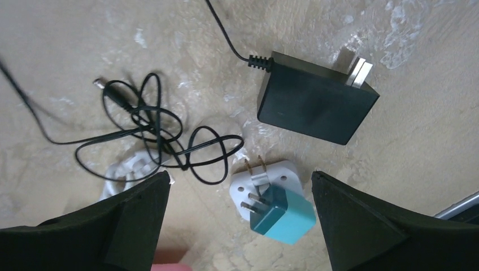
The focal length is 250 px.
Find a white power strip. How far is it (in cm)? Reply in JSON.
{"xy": [252, 180], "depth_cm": 21.9}
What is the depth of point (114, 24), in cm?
17.0
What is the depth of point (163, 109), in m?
0.199
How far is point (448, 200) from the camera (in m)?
0.243
